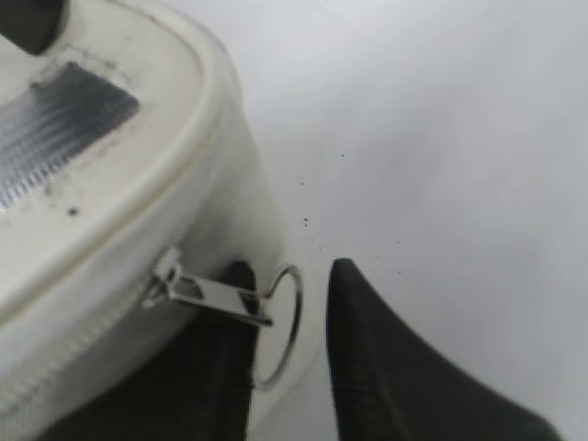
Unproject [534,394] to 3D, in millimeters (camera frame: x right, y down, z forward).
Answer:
(84, 68, 161)

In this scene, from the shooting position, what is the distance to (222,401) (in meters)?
0.07

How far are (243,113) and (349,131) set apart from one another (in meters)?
0.06

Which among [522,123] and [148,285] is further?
[522,123]

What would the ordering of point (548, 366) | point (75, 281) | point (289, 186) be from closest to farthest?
point (75, 281), point (548, 366), point (289, 186)

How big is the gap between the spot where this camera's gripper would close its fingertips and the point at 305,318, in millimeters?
77

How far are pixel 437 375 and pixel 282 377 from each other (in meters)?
0.13

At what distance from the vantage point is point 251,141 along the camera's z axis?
237 mm

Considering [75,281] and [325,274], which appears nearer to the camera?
[75,281]

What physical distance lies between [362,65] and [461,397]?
0.662ft

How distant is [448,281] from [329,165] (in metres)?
0.08

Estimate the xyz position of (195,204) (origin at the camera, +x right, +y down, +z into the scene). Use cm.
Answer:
(-1.6, 0.0, 7.2)

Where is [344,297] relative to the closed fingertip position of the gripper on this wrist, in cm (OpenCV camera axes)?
(1.2, -0.6, -2.5)

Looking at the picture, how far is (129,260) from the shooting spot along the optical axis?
0.07 metres

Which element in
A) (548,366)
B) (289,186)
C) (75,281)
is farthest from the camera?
(289,186)

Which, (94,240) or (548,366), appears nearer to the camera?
(94,240)

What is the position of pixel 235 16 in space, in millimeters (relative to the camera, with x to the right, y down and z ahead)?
(-36, -113, 274)

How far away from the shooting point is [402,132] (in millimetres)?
216

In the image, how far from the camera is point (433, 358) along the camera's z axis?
0.07 metres

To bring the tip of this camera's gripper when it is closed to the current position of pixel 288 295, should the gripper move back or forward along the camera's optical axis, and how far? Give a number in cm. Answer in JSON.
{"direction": "forward", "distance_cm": 7.7}

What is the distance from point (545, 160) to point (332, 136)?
0.10 metres

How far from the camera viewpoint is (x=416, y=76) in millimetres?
227

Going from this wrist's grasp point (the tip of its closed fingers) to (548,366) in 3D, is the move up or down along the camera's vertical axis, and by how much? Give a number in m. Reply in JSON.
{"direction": "down", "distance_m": 0.033}

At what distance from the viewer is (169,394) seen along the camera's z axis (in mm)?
65

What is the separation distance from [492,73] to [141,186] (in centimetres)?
20.0

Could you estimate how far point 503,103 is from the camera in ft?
0.69

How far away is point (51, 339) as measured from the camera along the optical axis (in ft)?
0.20
